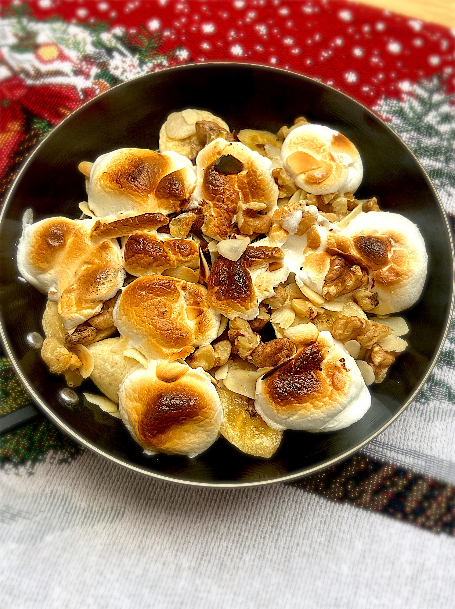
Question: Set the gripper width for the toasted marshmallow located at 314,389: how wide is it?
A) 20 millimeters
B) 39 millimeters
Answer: B) 39 millimeters

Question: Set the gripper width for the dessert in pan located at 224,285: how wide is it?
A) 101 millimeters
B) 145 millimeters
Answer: B) 145 millimeters

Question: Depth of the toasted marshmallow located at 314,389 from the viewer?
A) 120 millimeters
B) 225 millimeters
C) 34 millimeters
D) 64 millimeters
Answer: B) 225 millimeters

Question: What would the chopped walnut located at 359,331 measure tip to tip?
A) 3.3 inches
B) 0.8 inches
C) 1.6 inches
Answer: B) 0.8 inches

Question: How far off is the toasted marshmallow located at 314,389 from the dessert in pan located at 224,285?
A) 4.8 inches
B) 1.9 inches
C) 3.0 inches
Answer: B) 1.9 inches

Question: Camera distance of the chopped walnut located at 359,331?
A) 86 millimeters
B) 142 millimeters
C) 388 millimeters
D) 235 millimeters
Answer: D) 235 millimeters

